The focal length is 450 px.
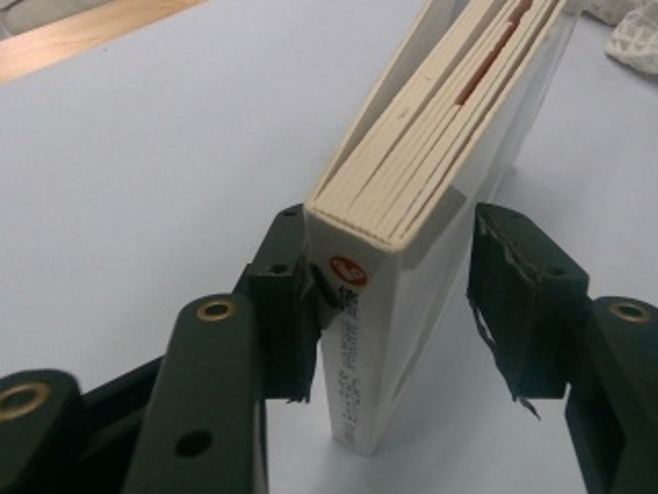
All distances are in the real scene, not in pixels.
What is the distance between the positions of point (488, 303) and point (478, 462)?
0.327ft

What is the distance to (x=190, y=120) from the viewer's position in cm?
28.1

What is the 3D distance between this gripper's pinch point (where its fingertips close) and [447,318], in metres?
0.096

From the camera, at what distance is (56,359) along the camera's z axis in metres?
0.192

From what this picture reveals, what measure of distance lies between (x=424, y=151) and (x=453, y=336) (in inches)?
4.91

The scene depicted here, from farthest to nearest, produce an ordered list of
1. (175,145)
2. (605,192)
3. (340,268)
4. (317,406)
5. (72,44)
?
(72,44) > (175,145) > (605,192) > (317,406) > (340,268)

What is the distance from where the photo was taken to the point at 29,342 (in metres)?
0.197

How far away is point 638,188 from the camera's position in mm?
237

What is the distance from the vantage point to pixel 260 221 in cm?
23.1

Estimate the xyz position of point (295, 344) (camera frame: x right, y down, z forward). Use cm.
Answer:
(-0.6, 1.8, 8.2)

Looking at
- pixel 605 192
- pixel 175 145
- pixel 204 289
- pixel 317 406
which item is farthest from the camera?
pixel 175 145

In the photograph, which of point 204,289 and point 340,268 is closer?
point 340,268

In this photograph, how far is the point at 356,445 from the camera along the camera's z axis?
159 millimetres

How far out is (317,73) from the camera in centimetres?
30.8

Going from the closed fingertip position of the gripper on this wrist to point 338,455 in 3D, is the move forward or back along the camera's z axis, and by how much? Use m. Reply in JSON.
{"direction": "forward", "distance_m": 0.054}

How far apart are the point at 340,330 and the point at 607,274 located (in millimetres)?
171

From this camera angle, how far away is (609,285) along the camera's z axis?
0.659 feet

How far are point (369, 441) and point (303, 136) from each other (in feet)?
0.589

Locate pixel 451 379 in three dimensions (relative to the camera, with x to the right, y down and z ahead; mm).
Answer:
(50, 54, 179)

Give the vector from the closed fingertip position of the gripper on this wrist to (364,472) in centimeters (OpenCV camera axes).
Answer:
(-0.7, 8.0, 5.1)

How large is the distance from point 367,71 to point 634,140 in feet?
0.588

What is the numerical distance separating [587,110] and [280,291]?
11.24 inches

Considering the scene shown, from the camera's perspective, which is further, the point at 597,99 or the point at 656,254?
the point at 597,99

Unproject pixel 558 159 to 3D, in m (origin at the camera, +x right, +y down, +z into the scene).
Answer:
(0.136, -0.052, 0.252)

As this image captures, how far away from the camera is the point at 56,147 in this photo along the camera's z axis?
269mm

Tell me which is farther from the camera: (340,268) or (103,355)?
(103,355)

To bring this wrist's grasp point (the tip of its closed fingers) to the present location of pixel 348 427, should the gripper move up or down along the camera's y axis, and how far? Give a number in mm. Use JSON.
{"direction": "down", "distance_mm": 58}
